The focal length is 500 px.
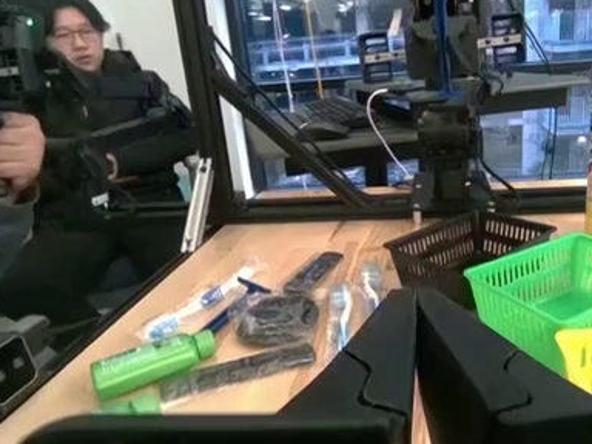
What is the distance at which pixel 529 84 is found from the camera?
1.213m

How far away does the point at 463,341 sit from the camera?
0.243 ft

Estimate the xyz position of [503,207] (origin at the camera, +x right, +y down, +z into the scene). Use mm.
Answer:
(330, -23, 755)

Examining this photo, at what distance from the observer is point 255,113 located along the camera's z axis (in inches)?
32.02

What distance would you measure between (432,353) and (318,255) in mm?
596

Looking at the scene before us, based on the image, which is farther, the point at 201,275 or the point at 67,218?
the point at 67,218

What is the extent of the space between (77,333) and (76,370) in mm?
85

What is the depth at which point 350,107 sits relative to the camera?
1378 mm

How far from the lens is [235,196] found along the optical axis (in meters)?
0.857

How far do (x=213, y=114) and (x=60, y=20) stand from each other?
1.428 m

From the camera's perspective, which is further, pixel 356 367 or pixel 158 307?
pixel 158 307

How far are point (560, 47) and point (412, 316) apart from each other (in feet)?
12.130

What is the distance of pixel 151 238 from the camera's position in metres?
0.948

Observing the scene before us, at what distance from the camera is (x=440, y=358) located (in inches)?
3.00

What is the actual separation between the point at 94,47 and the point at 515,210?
1738 millimetres

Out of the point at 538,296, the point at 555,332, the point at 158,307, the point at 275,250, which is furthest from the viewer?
the point at 275,250

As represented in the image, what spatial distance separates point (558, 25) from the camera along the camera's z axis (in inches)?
121.44

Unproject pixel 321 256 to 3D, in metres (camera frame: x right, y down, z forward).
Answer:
(0.036, 0.046, 0.665)

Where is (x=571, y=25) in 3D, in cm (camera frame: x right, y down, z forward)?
(182.2, -131.2, 306.2)

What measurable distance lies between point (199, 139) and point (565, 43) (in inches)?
125.32

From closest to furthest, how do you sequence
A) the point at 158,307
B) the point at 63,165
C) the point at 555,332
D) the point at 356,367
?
the point at 356,367
the point at 555,332
the point at 158,307
the point at 63,165

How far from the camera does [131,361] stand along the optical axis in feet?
1.469

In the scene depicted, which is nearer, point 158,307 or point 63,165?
point 158,307
